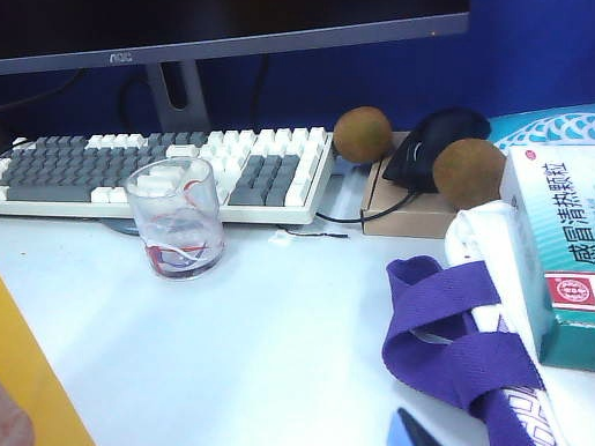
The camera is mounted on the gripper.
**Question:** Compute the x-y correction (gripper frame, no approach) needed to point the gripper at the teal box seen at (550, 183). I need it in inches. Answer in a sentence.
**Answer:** The alignment correction needed for the teal box seen at (550, 183) in the tool frame is 7.6 inches right and 2.7 inches down.

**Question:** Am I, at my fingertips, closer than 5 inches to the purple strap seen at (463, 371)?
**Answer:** Nope.

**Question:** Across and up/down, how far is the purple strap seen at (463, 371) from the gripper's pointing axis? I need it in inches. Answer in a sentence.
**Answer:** To line the gripper up with the purple strap seen at (463, 371) in its own frame, it should move 4.9 inches right and 5.3 inches down.

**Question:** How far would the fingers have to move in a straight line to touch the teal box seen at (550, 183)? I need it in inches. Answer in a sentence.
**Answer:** The straight-line distance between the gripper tips and the teal box seen at (550, 183) is 11.9 inches.

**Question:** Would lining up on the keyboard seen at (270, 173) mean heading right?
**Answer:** Yep.

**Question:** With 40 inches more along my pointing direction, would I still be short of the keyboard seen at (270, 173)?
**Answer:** Nope.

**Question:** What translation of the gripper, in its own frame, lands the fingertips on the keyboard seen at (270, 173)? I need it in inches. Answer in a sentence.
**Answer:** In the end effector's own frame, reaching the keyboard seen at (270, 173) takes a move of 1.3 inches right, 6.3 inches down and 16.0 inches forward.

